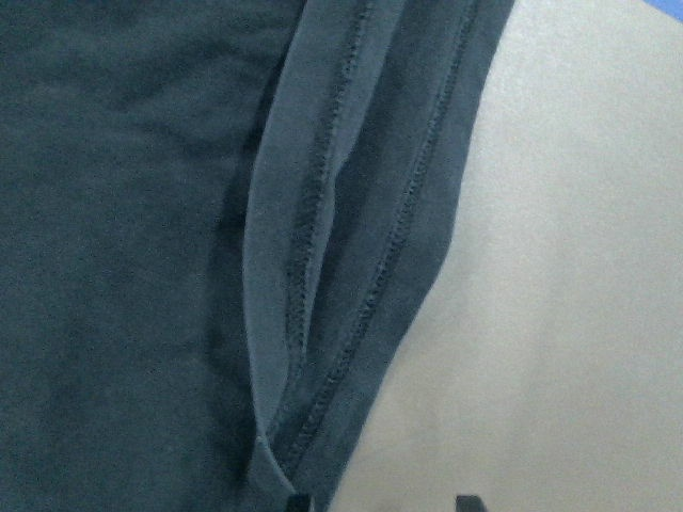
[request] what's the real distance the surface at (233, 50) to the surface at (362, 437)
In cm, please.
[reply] 14.1 centimetres
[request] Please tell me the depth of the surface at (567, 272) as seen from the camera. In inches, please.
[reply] 7.7 inches
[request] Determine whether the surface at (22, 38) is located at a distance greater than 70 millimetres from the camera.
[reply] Yep
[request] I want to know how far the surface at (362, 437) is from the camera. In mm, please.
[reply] 171 millimetres
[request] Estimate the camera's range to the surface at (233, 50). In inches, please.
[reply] 6.6 inches
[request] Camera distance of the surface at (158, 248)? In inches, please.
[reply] 6.2 inches
